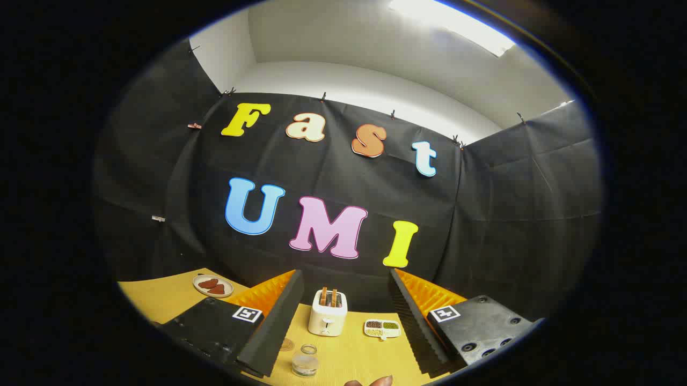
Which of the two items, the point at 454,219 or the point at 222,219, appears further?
the point at 454,219

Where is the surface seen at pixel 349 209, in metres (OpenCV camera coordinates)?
(0.005, 0.056, 0.881)

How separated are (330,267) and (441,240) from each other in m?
0.658

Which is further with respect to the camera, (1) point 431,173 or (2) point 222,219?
(1) point 431,173

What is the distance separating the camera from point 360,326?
0.575 meters

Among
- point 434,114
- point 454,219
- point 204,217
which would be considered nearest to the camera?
point 204,217

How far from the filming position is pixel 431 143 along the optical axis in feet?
3.502

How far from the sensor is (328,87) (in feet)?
4.903

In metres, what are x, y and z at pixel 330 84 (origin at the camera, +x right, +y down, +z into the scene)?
(-0.193, -1.435, 1.513)

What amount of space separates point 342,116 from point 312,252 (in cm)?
95.9

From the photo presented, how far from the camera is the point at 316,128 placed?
0.982 metres

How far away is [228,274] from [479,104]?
3.564m

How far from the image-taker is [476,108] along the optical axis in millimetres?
1793

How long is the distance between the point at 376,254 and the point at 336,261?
0.682 feet

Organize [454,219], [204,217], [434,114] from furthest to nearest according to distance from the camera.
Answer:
[434,114] > [454,219] > [204,217]

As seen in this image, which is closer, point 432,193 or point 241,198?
point 241,198

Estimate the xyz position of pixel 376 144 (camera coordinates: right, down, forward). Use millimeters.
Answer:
(169, -387, 1010)

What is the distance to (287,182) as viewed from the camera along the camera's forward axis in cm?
87.3

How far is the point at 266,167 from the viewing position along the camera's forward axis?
2.865 ft

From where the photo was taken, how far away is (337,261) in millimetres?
820

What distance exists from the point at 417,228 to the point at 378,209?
25.4 cm

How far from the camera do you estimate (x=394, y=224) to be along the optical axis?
0.898m

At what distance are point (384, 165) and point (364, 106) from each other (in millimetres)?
626
